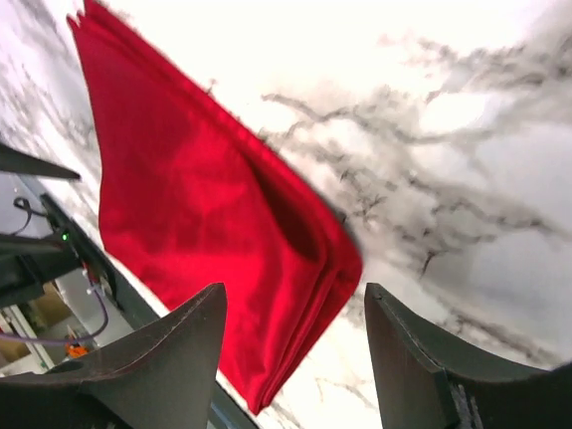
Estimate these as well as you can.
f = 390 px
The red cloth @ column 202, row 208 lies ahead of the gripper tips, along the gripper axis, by 0.096 m.
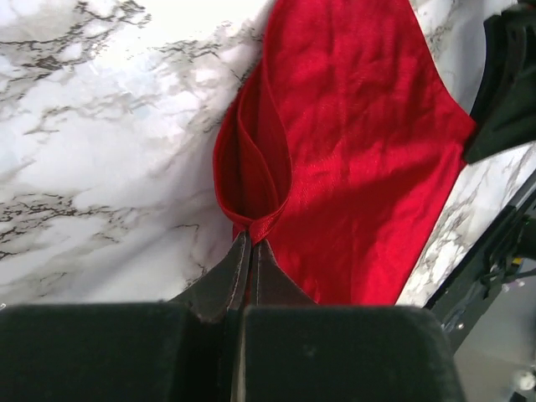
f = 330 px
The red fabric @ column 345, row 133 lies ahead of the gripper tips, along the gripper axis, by 0.108 m.
